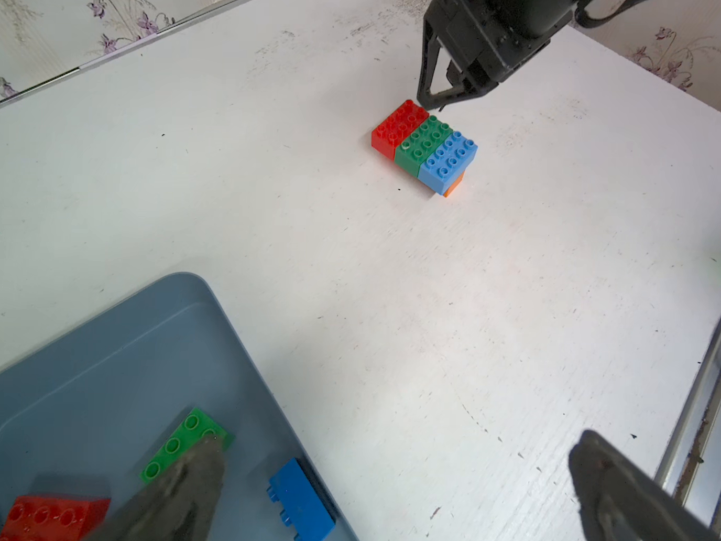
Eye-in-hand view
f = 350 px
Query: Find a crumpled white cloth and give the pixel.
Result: I can't find the crumpled white cloth in this picture.
